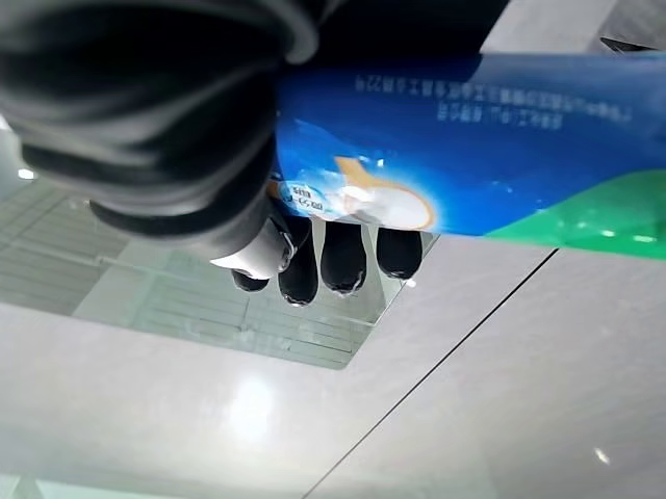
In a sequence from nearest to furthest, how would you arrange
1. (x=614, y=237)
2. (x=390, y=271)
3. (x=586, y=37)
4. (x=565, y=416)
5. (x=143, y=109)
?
1. (x=143, y=109)
2. (x=614, y=237)
3. (x=390, y=271)
4. (x=586, y=37)
5. (x=565, y=416)

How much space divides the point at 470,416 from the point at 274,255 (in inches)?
35.78

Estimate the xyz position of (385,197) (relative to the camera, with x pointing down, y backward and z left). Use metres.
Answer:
(-0.018, -0.086, -0.018)

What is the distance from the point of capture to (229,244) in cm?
9.2

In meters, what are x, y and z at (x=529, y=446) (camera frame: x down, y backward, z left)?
(0.505, -0.915, -0.590)

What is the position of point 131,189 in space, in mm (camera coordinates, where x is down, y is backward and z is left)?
(-14, -62, 35)

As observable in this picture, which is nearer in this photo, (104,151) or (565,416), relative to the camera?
(104,151)

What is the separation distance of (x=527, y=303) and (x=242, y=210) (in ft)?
2.223

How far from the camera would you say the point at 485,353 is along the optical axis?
2.289 feet

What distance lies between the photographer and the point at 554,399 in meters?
0.785

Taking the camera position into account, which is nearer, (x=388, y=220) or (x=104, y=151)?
(x=104, y=151)

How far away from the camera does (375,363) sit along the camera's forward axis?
724 millimetres

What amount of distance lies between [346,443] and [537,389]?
0.507 metres

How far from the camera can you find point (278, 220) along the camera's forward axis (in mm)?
110

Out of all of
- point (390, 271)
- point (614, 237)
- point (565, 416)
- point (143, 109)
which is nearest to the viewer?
point (143, 109)

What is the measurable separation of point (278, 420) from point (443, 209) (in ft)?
2.934

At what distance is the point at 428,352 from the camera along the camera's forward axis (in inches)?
27.60

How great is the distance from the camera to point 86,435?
91.8cm

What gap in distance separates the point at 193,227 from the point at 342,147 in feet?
0.134

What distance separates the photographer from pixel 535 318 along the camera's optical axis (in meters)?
0.634

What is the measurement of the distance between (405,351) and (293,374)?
255 mm

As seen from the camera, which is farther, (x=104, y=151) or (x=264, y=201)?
(x=264, y=201)

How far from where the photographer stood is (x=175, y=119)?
54 millimetres
